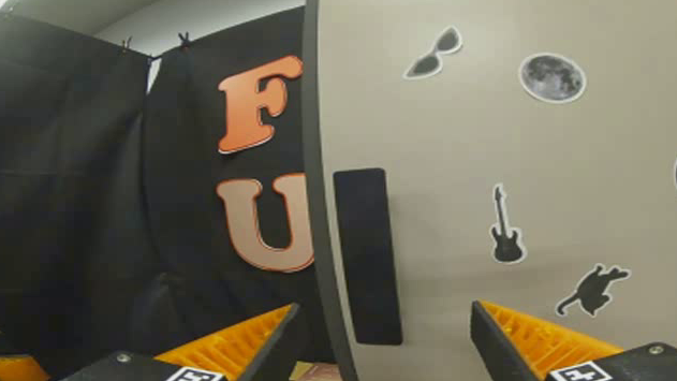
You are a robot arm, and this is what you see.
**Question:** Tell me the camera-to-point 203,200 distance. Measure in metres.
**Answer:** Estimated at 1.080 meters.

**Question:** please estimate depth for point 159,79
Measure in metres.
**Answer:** Depth: 1.148 meters.

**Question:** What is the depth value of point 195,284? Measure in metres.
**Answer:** Roughly 1.050 meters from the viewpoint.

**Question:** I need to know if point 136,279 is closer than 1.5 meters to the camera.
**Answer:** Yes.

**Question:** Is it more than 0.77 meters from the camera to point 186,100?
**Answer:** Yes.

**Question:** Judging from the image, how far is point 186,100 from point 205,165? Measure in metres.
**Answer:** Around 0.293 meters, point to point.

